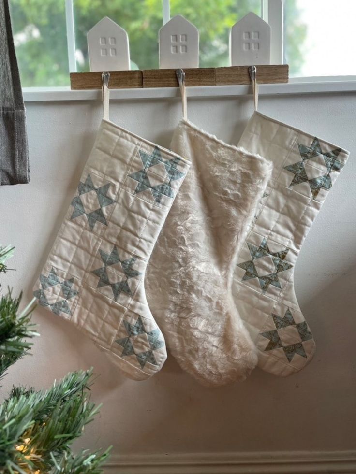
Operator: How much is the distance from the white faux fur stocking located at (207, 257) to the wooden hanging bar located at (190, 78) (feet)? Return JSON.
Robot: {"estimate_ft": 1.1}
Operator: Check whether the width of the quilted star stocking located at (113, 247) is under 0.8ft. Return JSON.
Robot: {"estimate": true}
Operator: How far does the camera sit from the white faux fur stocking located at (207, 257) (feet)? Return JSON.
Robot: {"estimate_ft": 4.0}
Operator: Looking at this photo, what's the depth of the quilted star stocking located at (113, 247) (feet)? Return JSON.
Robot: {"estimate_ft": 4.0}
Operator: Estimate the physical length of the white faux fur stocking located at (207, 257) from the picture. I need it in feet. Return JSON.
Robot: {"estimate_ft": 1.4}
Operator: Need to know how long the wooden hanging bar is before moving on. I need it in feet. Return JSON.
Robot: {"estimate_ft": 1.3}
